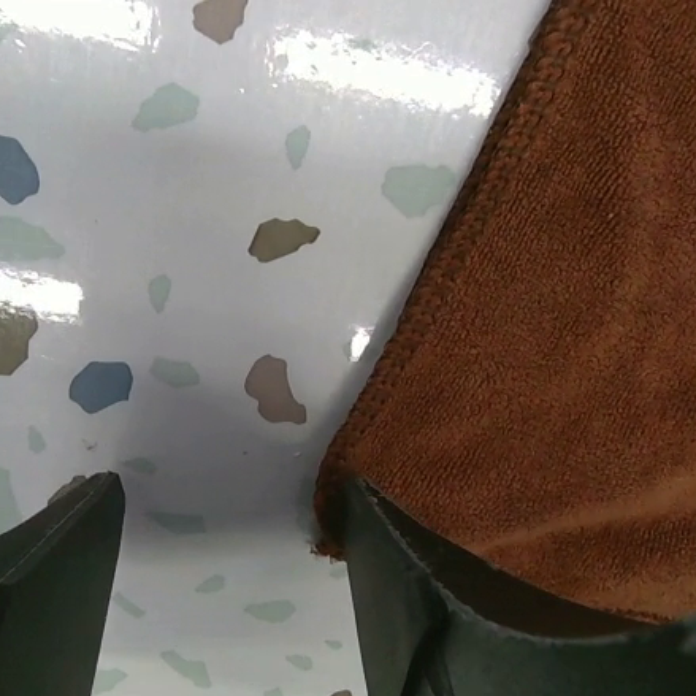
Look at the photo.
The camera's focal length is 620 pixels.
**gripper to the dark brown towel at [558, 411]: go left or go right?**
right

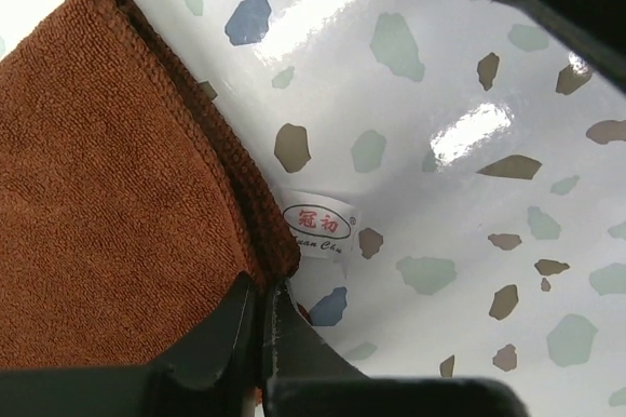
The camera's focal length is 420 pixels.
**gripper to the dark brown towel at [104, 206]: go left or go right?**
left

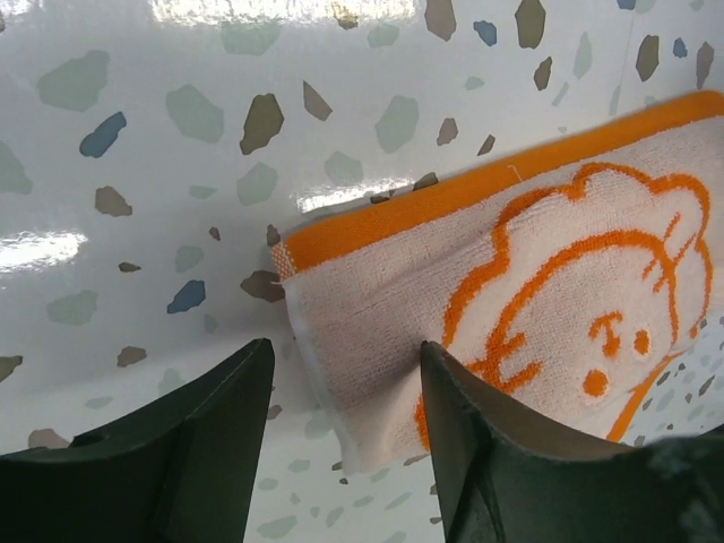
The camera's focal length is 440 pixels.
**gripper to the towel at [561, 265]: go left or go right?**
right

